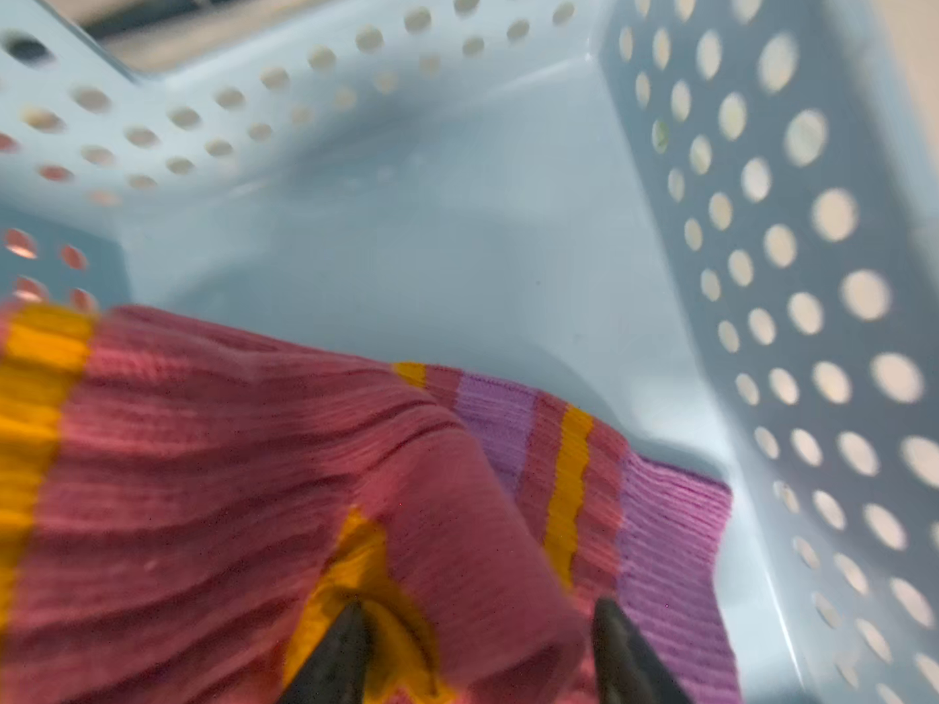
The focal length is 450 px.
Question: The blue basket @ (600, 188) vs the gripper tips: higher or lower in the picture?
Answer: higher

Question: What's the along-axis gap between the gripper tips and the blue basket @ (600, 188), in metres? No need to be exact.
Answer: 0.10

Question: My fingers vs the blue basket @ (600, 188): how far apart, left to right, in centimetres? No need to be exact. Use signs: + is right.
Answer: +5

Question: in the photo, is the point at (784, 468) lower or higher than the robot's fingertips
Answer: higher

